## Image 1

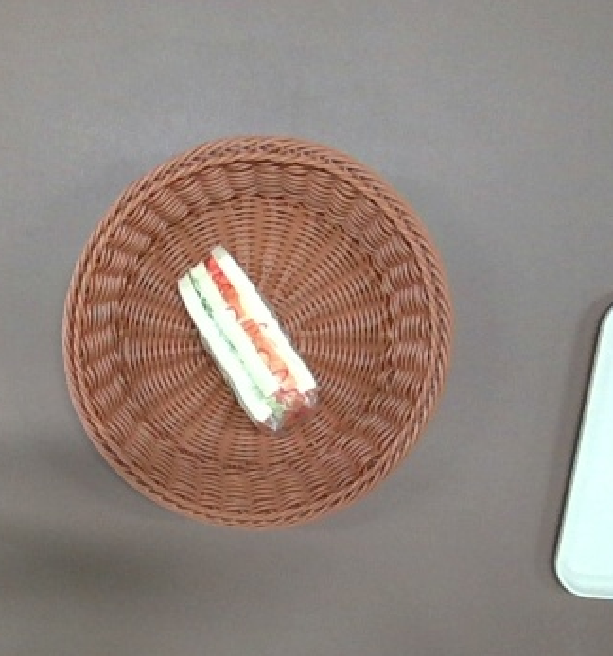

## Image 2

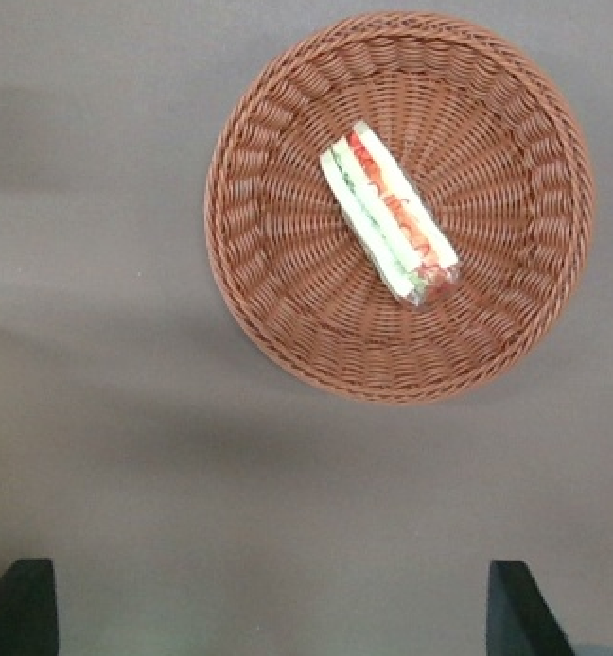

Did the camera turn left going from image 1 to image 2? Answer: yes
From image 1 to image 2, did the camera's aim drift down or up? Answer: down
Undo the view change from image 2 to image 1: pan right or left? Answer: left
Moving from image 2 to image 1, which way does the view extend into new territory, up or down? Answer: up
